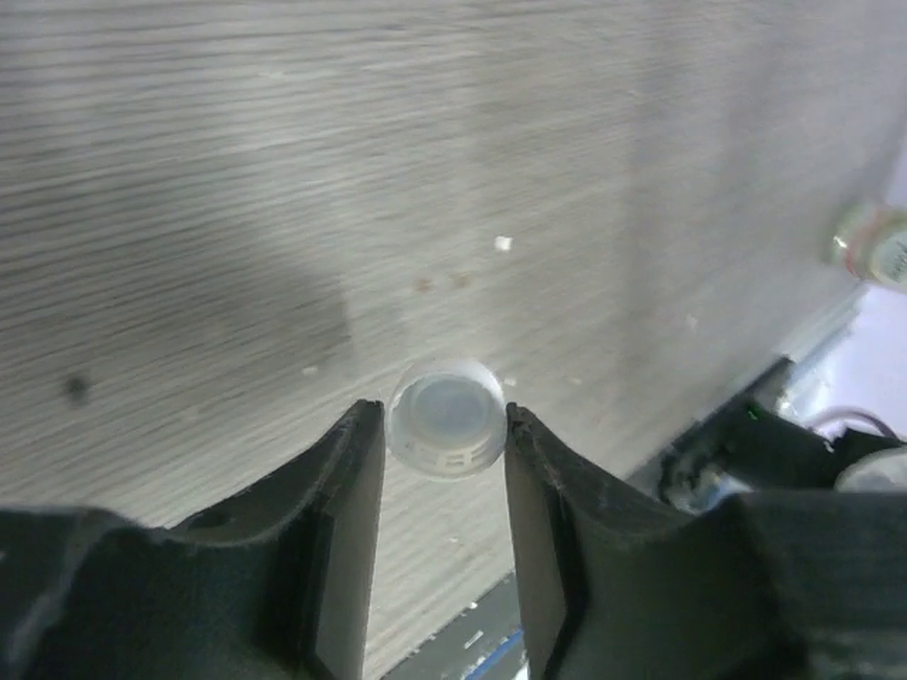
how far from the white cap at x=445, y=428 are the gripper tips right now
Reply in plain English.
=> 0.7 centimeters away.
Say how far the tool tip is from the bottle at x=870, y=240. Reply in plain English.
=> Roughly 44.7 centimeters.
